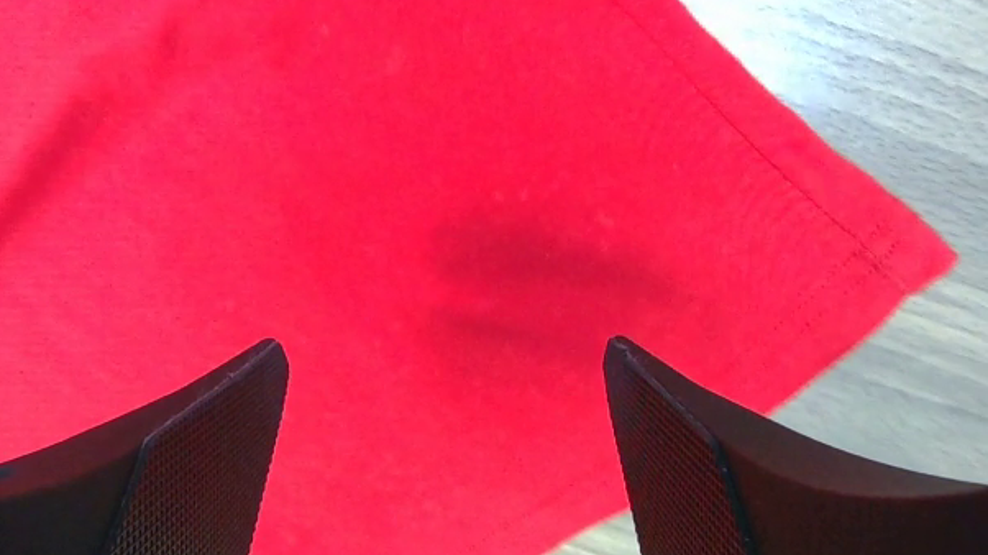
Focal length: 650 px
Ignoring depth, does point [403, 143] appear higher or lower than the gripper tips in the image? Higher
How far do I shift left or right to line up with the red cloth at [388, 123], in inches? Left 0.7in
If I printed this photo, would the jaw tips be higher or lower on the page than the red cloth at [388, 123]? Lower
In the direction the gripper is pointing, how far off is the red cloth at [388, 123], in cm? 7.3cm
